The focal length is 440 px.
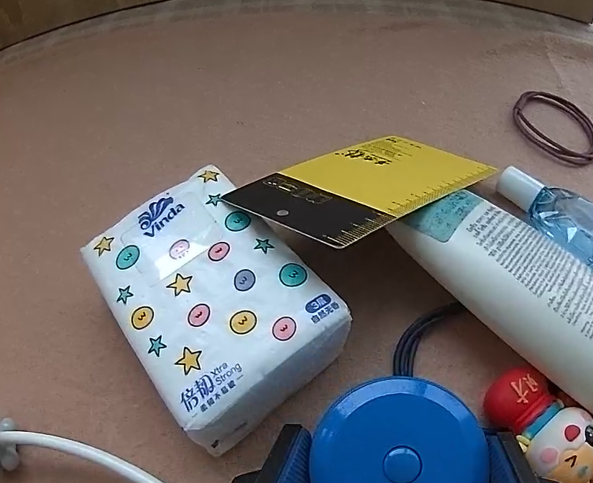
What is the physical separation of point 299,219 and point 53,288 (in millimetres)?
105

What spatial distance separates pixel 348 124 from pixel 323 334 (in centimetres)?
11.2

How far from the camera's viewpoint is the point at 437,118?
0.195 m

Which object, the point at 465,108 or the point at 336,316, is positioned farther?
the point at 465,108

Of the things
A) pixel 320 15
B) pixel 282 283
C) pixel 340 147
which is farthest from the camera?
pixel 320 15

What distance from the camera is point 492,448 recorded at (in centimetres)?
9.6

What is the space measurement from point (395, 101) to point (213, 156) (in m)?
0.088

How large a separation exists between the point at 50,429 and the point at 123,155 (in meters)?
0.119

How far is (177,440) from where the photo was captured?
12.1 centimetres

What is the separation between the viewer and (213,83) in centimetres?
21.7

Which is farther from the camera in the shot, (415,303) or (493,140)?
(493,140)

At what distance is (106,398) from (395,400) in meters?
0.093

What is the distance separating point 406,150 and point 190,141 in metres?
0.093

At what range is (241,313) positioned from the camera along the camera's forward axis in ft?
0.369

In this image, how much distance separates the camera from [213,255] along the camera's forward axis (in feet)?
0.403

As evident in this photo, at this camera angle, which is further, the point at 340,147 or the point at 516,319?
the point at 340,147

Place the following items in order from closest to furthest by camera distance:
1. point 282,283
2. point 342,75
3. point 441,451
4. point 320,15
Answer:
point 441,451
point 282,283
point 342,75
point 320,15

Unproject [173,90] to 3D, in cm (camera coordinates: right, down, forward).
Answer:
(-6.7, -7.9, 21.7)

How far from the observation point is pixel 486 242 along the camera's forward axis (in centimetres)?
12.1

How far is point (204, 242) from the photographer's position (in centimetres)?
12.6

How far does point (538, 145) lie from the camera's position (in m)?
0.182

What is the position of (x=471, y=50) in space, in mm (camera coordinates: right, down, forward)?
(95, -118, 232)

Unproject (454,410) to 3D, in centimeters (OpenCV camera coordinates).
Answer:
(3.9, 4.2, 10.0)
